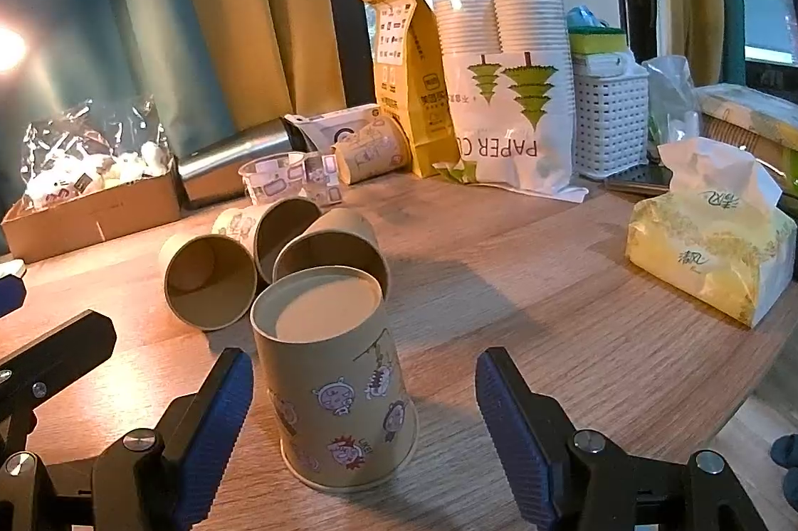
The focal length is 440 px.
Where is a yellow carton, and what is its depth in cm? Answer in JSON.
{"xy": [407, 50], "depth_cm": 46.1}
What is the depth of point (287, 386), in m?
0.157
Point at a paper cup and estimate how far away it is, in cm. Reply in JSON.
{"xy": [328, 355], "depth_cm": 15.0}
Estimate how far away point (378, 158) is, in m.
0.527
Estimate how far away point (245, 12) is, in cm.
49.5
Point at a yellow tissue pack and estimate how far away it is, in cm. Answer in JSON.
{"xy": [716, 237], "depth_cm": 22.1}
